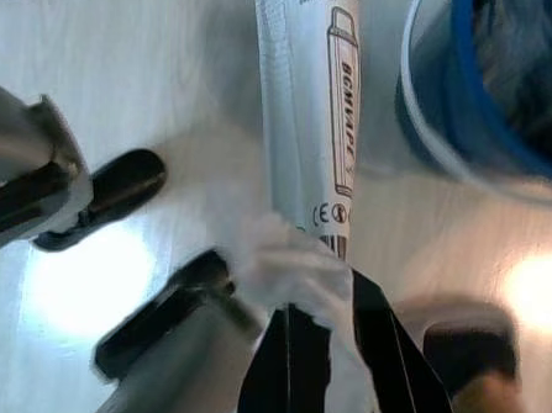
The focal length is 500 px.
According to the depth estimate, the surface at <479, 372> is 22 inches from the camera.
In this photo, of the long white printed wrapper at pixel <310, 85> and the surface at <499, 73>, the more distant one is the surface at <499, 73>.
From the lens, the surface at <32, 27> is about 26 inches away.
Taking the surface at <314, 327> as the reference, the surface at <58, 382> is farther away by 22 inches.
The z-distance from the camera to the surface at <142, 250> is 26 inches.
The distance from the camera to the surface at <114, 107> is 26 inches.
